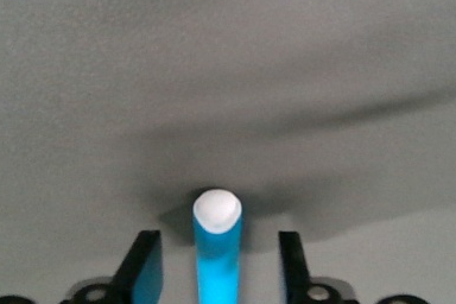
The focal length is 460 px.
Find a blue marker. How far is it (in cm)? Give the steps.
Location: (216, 284)
Opposite edges: (197, 285), (239, 285)
Size in pixels = 239 - 197 = 42 px
Real size ~ 1.5 cm
Depth = focal length * real size / size in pixels = 460 * 1.5 / 42 = 16.4 cm
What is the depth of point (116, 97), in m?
0.120
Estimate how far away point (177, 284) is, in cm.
18.2
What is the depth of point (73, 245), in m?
0.163
